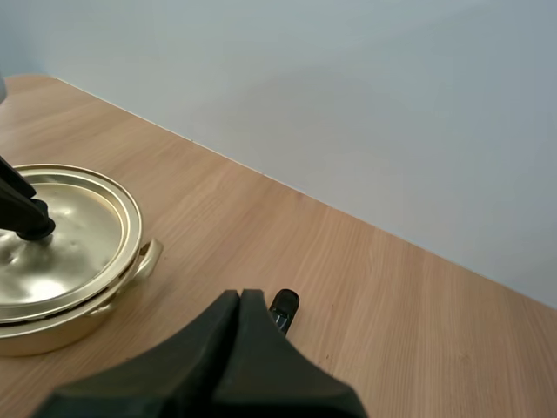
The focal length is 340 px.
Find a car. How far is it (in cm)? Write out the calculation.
Pixel: (284, 307)
Edges: (271, 304), (295, 315)
Apparent size = √((295 − 271)² + (315 − 304)²) = 26 px
True size ≈ 2.7 cm
Depth = focal length × true size ÷ apparent size = 340 × 2.7 ÷ 26 = 35.3 cm
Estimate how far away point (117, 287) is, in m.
0.274
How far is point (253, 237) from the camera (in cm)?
45.2
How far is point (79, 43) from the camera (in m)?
0.551
